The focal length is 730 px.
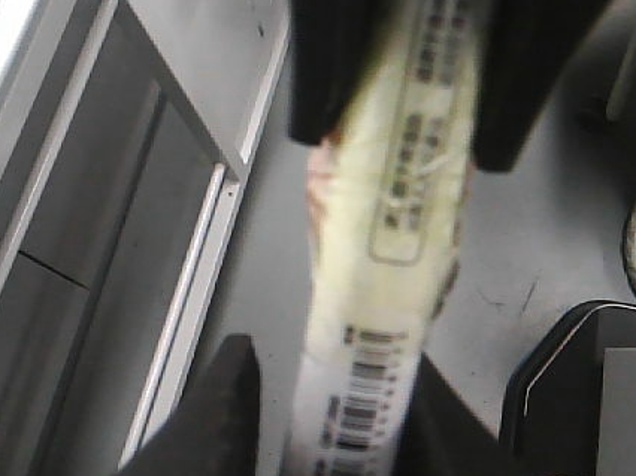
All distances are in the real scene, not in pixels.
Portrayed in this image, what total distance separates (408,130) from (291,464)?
44 millimetres

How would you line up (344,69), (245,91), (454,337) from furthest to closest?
1. (454,337)
2. (245,91)
3. (344,69)

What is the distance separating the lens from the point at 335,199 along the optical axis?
83mm

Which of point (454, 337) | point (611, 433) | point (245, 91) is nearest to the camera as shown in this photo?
point (245, 91)

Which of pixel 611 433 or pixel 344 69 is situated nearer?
pixel 344 69

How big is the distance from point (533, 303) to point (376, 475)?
98.1 centimetres

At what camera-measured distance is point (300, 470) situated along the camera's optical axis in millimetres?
92

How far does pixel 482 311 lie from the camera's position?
1033 millimetres

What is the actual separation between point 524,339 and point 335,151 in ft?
3.225

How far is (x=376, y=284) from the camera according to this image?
0.083 meters

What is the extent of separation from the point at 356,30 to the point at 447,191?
0.066 ft

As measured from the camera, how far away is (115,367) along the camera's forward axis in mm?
1070

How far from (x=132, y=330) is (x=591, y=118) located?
2.455 feet

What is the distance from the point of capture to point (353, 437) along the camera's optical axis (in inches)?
3.51

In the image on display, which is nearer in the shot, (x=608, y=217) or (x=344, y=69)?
(x=344, y=69)

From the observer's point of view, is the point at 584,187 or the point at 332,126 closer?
the point at 332,126

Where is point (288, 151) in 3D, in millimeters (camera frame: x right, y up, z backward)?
(-45, 135, -1138)

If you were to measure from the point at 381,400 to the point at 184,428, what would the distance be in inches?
0.90

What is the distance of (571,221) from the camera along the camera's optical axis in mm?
1055

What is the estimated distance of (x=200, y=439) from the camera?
3.28 inches

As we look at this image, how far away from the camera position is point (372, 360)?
0.086 meters

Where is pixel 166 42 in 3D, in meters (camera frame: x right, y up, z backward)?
(-0.102, 0.131, -0.487)

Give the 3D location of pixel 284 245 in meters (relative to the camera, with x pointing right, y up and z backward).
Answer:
(-0.050, -0.011, -1.090)
